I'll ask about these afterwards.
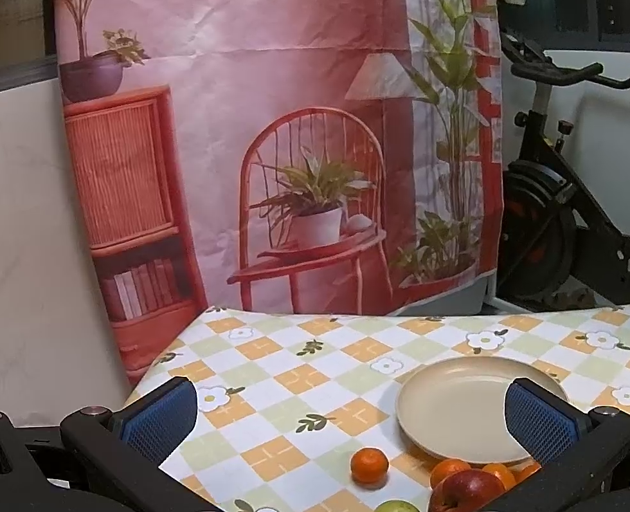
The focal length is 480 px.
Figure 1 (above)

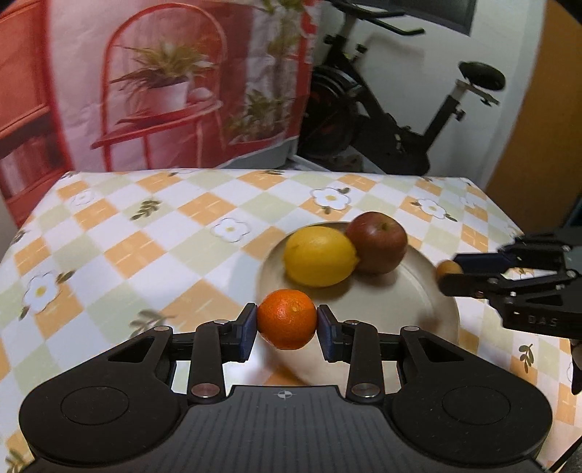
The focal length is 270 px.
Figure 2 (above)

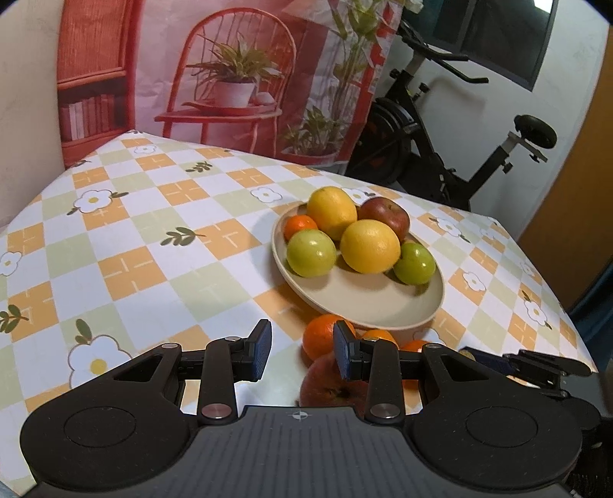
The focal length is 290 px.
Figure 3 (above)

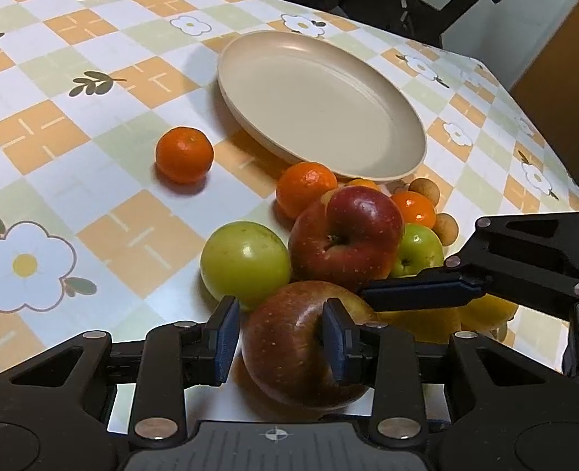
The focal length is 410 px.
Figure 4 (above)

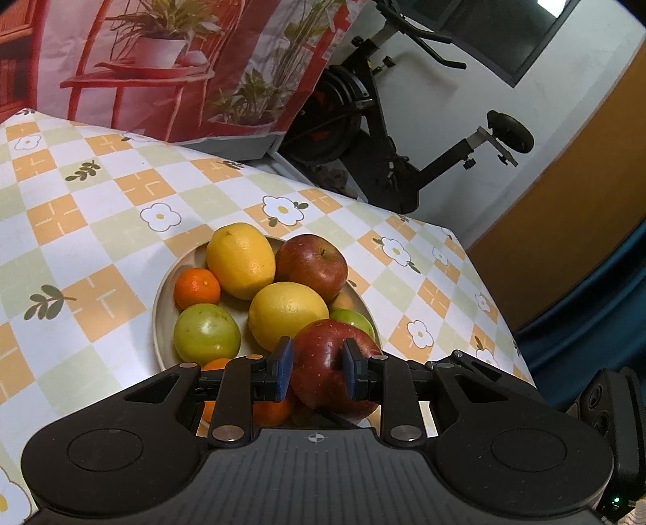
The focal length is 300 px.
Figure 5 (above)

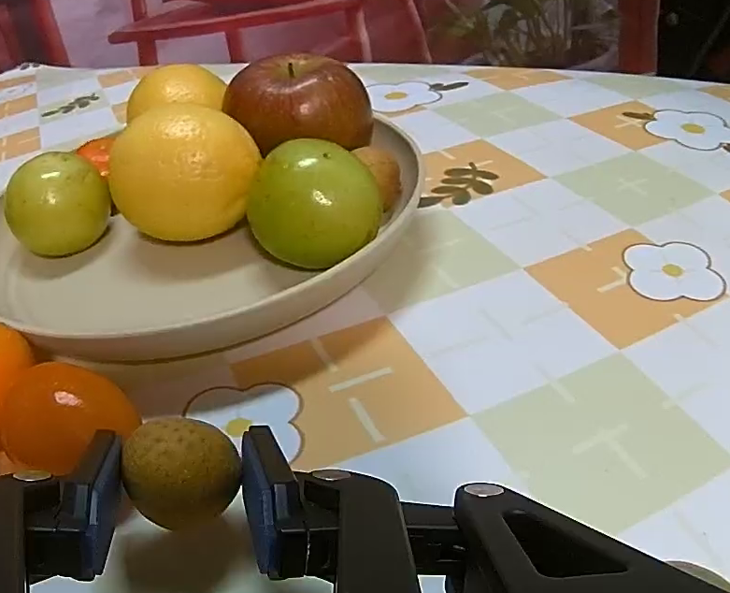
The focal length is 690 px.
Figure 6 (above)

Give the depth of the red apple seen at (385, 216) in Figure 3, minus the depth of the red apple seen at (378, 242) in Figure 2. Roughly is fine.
7 cm.
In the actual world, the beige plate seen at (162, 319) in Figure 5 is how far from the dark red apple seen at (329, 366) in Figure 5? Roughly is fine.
12 cm.
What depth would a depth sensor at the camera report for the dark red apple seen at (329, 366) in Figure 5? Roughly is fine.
15 cm.
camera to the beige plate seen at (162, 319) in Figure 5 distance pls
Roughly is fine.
19 cm.
